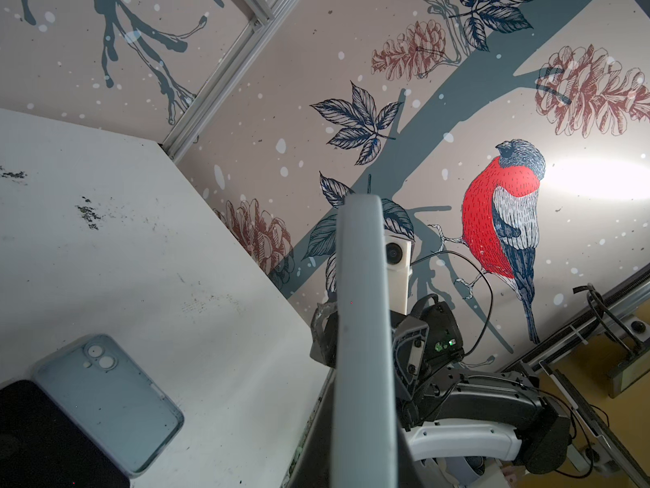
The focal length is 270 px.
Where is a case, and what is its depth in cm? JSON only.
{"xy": [112, 407], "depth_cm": 30.7}
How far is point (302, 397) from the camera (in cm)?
53.3
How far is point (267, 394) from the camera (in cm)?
47.7
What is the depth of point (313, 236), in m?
0.733
